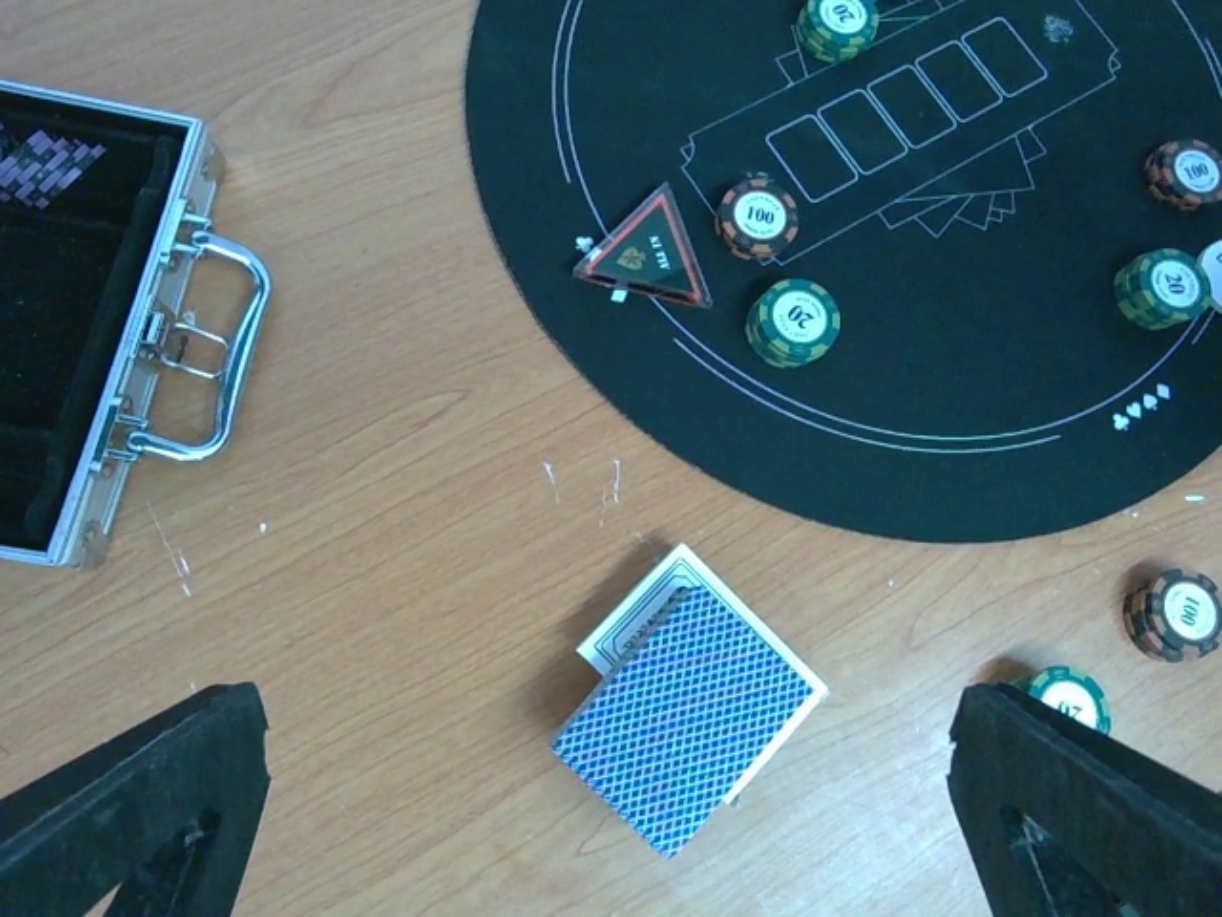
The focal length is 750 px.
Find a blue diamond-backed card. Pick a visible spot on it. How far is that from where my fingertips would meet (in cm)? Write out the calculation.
Where the fingertips would meet: pixel (609, 731), depth ≈ 9.5 cm
Blue diamond-backed card: pixel (669, 740), depth ≈ 29.1 cm
Ahead = object depth - fingertip depth = 29.1 - 9.5 = 19.6 cm
Right of the fingertips ≈ 2.5 cm
Down from the fingertips ≈ 7.4 cm
Straight-line distance = sqrt(ahead^2 + right^2 + down^2) = sqrt(19.6^2 + 2.5^2 + 7.4^2) = 21.1 cm
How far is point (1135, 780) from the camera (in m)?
0.064
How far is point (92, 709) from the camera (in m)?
0.305
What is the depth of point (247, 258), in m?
0.340
